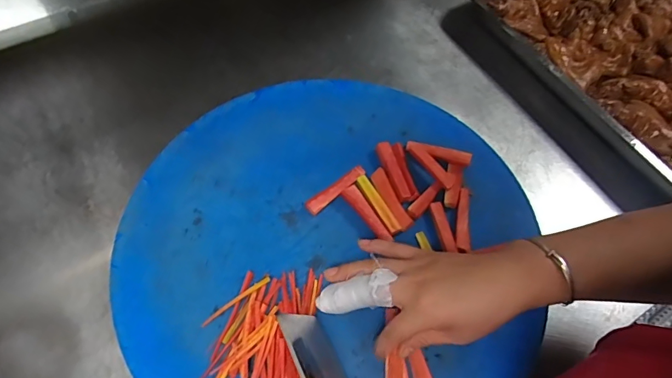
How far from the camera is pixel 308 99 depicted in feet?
1.718

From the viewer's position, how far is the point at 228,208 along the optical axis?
1.474 feet

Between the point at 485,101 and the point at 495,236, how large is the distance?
0.884 feet

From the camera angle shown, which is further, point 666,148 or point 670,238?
point 666,148

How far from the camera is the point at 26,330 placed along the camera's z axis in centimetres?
45.5

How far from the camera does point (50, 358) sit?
443 mm

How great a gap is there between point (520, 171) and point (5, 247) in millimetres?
637

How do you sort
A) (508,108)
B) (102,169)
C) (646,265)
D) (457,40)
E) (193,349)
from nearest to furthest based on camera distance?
1. (646,265)
2. (193,349)
3. (102,169)
4. (508,108)
5. (457,40)

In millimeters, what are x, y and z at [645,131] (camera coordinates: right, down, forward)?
(410, -77, 578)

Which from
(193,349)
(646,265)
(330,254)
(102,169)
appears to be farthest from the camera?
(102,169)

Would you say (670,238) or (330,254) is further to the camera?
(330,254)

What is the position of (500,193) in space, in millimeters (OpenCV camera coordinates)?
(176, 5, 468)

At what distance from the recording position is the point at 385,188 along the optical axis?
0.452 m

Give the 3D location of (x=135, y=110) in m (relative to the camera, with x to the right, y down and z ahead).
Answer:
(-0.286, -0.112, 0.623)

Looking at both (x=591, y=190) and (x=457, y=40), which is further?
(x=457, y=40)

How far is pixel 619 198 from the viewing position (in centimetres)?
55.2

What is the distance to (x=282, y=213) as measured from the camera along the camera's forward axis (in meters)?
0.449

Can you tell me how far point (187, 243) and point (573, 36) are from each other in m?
0.625

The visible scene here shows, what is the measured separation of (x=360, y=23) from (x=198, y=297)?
0.527 m

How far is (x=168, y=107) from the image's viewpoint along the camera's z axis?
0.633m

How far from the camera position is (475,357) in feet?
1.242

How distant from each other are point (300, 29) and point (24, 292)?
54.1cm

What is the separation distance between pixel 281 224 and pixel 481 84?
0.404 metres
